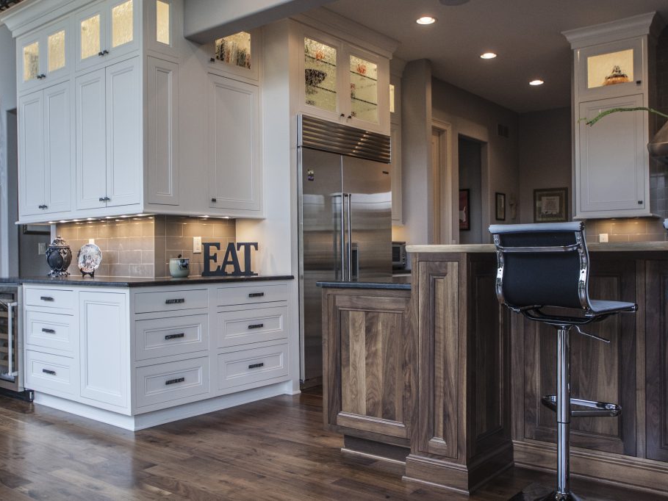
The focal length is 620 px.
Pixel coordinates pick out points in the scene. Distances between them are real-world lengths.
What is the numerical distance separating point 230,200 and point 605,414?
3.06m

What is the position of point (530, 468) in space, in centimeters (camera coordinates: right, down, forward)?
(93, 102, 290)

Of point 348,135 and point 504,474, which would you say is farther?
point 348,135

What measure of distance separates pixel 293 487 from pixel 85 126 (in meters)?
3.11

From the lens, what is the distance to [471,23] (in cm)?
524

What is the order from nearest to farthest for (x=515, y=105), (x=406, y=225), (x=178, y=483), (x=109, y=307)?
(x=178, y=483), (x=109, y=307), (x=406, y=225), (x=515, y=105)

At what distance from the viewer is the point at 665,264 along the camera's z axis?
2.58 metres

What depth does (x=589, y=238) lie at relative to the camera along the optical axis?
229 inches

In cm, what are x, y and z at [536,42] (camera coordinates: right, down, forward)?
(189, -195, 576)

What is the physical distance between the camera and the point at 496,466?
111 inches

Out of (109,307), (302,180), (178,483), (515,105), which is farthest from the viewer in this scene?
(515,105)

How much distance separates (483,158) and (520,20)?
2.71m

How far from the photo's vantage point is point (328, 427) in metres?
3.18

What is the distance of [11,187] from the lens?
20.4 feet

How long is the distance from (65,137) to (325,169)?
1979 millimetres

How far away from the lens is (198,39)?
4278mm

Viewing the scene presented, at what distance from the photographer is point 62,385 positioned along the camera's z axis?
4.14 metres

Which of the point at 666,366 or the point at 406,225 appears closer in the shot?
the point at 666,366

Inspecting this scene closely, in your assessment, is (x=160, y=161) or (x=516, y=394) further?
(x=160, y=161)

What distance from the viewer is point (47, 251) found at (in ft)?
15.6

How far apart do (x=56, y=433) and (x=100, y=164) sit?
1832 mm

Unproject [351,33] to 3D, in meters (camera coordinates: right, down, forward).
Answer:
(0.15, -1.85, 5.25)

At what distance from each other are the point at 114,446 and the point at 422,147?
4136mm
